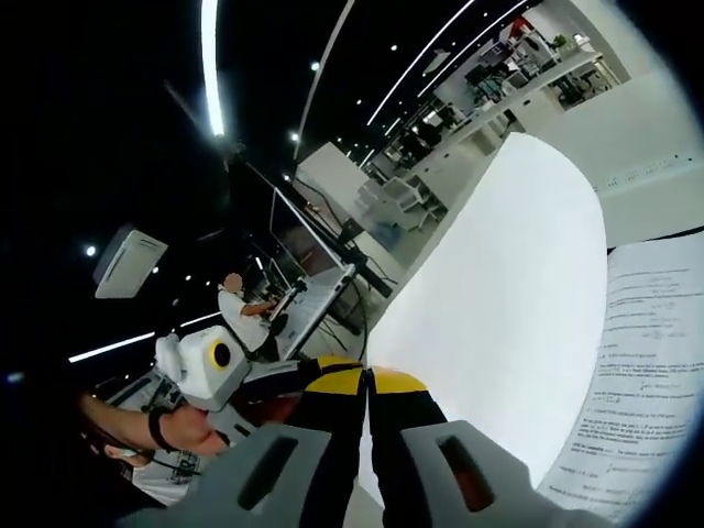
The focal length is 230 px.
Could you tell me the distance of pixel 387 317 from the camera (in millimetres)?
503

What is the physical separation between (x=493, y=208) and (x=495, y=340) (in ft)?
1.188

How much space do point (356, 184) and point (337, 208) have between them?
0.625 meters

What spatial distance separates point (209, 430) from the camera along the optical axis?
0.511 feet

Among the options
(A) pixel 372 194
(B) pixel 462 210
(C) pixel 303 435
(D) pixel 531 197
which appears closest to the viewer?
(C) pixel 303 435

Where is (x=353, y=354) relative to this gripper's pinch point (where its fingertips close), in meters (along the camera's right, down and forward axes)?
(-0.020, 0.131, 0.370)

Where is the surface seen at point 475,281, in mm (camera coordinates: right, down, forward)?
(186, 20, 344)

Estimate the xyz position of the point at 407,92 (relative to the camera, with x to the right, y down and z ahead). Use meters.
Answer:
(1.054, -3.962, 4.056)

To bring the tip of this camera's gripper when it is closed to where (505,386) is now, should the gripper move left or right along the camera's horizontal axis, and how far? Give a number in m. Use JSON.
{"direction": "right", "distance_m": 0.134}

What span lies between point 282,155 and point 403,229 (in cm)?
266.5

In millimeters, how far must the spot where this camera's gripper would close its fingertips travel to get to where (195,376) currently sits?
148

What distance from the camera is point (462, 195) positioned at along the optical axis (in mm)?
712

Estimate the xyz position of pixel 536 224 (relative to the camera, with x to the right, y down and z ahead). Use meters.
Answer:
(0.288, -0.072, 0.297)

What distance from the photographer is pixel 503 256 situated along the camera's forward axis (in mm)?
323

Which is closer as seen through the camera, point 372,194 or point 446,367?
point 446,367

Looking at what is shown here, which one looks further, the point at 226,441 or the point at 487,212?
the point at 487,212

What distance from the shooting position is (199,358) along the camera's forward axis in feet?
0.483

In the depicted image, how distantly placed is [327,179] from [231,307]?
3141 mm

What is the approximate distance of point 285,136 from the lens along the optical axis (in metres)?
3.435

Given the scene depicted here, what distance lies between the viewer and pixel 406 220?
3.494 meters

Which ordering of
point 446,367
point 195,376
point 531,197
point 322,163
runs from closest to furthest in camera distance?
point 195,376 → point 446,367 → point 531,197 → point 322,163

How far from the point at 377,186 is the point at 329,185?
1125 mm

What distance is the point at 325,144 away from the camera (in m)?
4.470

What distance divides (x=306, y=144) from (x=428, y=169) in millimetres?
2869

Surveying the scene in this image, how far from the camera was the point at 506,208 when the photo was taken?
0.415m

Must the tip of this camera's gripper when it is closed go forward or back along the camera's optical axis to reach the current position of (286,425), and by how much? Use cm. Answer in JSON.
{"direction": "back", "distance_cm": 6.9}

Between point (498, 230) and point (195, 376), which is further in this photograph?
point (498, 230)
